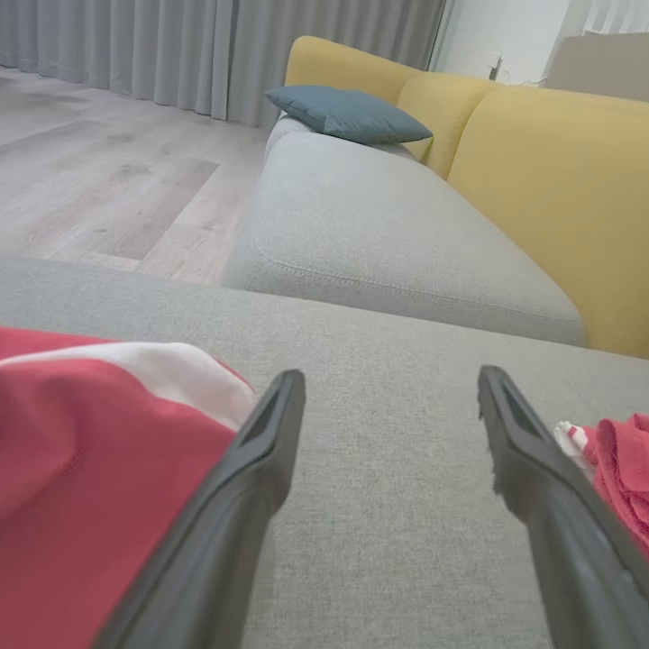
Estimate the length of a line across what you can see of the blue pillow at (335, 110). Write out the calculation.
Actual size ~ 65.9 cm
Opposite edges: (266, 92), (431, 135)
Apparent size = sqrt((431 - 266)**2 + (135 - 92)**2) = 171 px
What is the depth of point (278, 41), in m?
3.108
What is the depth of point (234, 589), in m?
0.062
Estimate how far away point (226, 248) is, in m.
1.348
